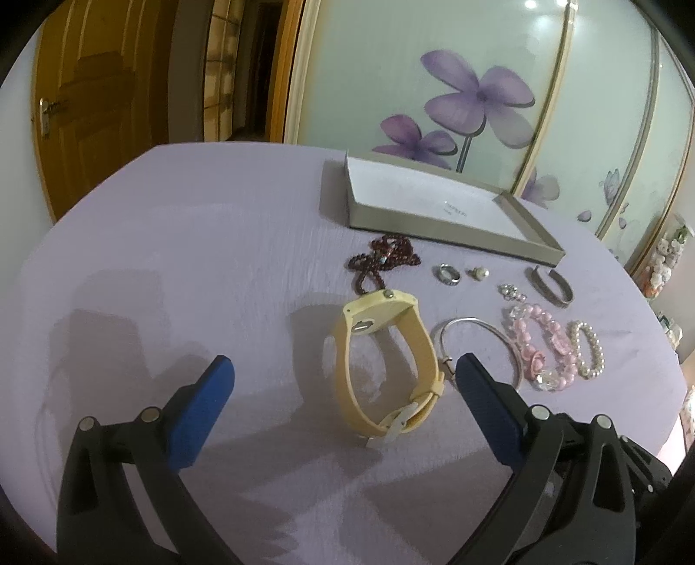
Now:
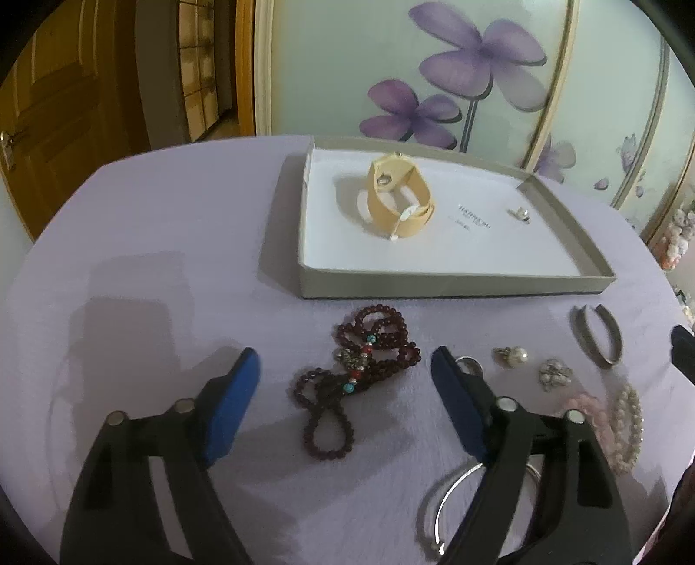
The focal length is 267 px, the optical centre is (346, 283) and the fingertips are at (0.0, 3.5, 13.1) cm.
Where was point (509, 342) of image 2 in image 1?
[477, 266]
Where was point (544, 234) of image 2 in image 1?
[508, 225]
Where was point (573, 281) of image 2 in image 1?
[525, 245]
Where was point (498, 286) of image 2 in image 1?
[469, 236]
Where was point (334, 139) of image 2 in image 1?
[361, 153]
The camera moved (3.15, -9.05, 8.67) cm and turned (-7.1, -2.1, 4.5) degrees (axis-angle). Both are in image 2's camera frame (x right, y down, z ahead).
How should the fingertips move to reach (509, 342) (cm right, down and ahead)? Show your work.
Same point in image 1: (477, 266)
Lens distortion: too large to triangulate
Depth by eye ~ 14.3 cm
Right of the camera ~ 10.3 cm
Down from the camera ~ 3.7 cm
From the fingertips = (right, down, depth) - fingertips = (10.3, 3.7, 14.3) - (0.0, 3.5, 13.1) = (10.3, 0.2, 1.2) cm
If I closed now, would that point be between the fingertips? no
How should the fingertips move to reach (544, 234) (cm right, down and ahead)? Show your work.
Same point in image 1: (508, 225)
Lens distortion: too large to triangulate
Depth by eye ~ 22.9 cm
Right of the camera ~ 21.5 cm
Down from the camera ~ -5.3 cm
From the fingertips = (right, down, depth) - fingertips = (21.5, -5.3, 22.9) - (0.0, 3.5, 13.1) = (21.5, -8.8, 9.8) cm
If I closed now, would that point be between the fingertips? no
